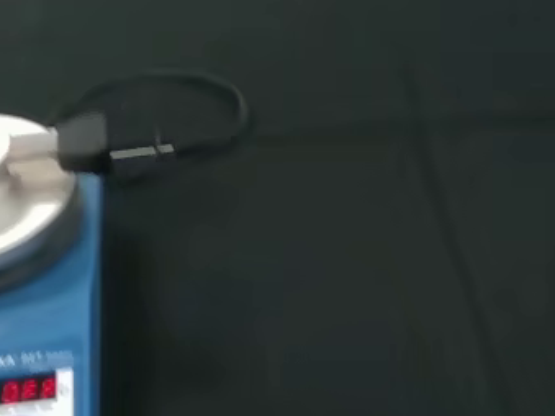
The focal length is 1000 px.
Estimate the camera's range to the spot at pixel (x=45, y=348).
(A) 110.8 centimeters
(B) 55.0 centimeters
(B)
Estimate the camera's range to the spot at pixel (x=221, y=354).
(A) 60.9 centimeters
(B) 28.8 centimeters
(C) 6.5 centimeters
(D) 13.7 centimeters
(A)
Estimate the camera's range to the spot at pixel (x=95, y=326).
(A) 34.5 centimeters
(B) 57.7 centimeters
(B)
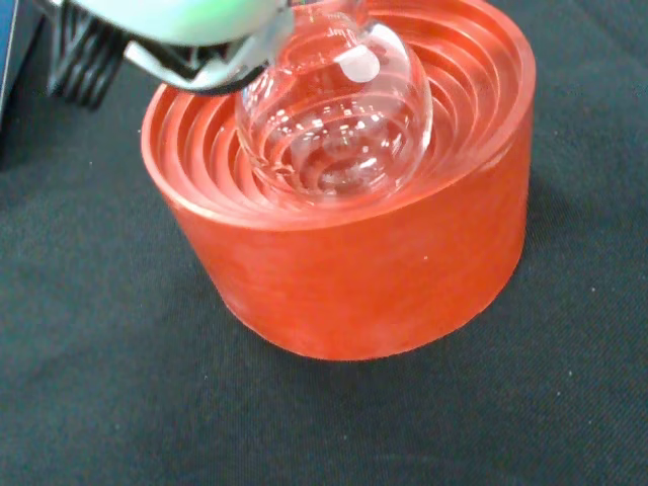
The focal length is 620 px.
Estimate the camera's range to the spot at pixel (x=187, y=301).
(A) 9.8 centimeters
(B) 17.9 centimeters
(B)
Estimate the camera's range to the spot at pixel (x=250, y=363).
(A) 3.5 centimeters
(B) 7.5 centimeters
(C) 1.7 centimeters
(D) 16.1 centimeters
(D)
Estimate the camera's range to the spot at pixel (x=126, y=421).
(A) 32.1 centimeters
(B) 22.4 centimeters
(C) 15.7 centimeters
(C)
